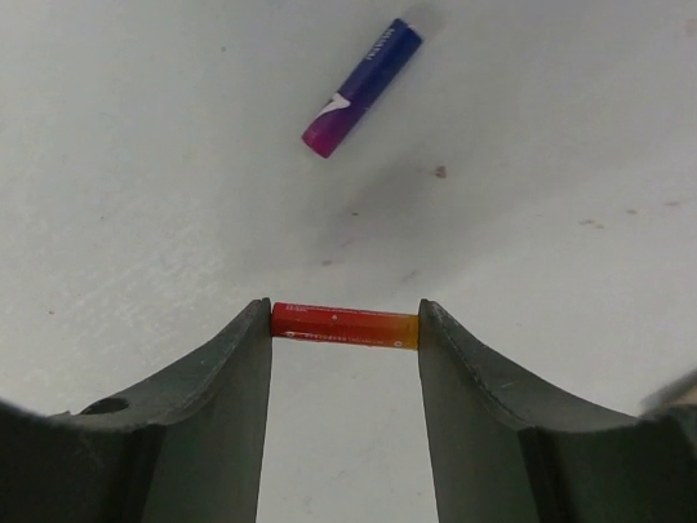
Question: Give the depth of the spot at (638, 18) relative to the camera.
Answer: I'd estimate 0.149 m.

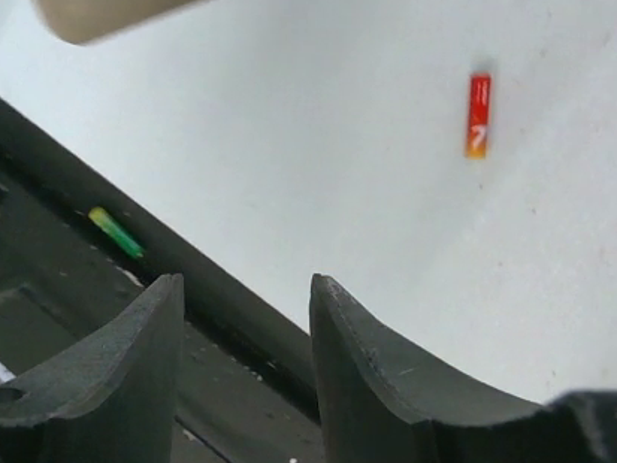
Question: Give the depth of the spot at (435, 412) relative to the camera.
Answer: I'd estimate 0.069 m.

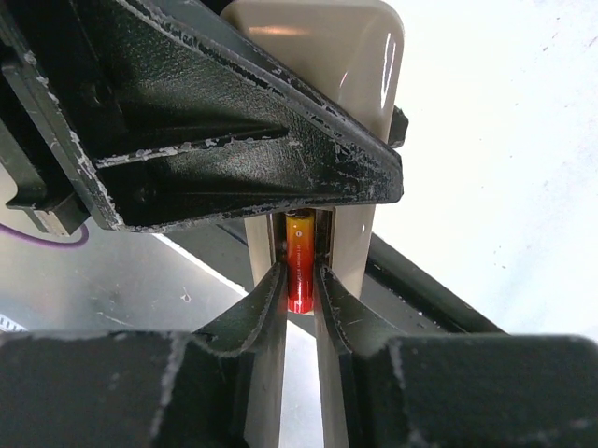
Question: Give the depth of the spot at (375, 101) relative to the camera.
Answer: I'd estimate 0.102 m.

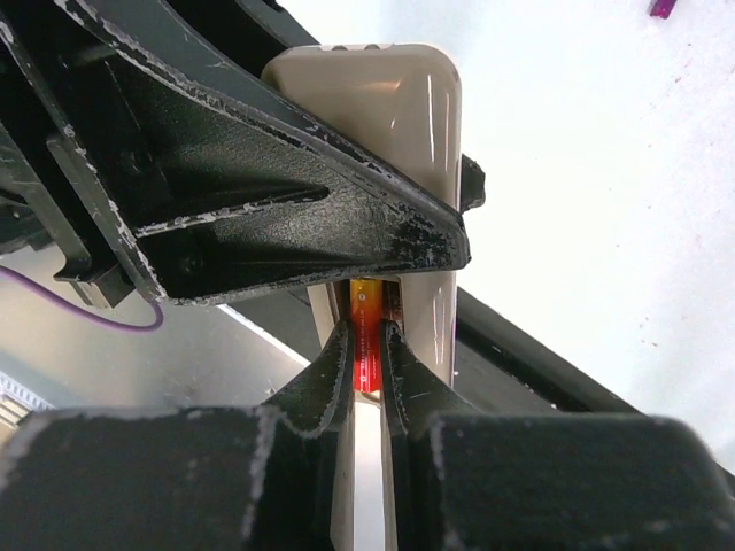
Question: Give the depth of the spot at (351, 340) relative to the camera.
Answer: I'd estimate 0.122 m.

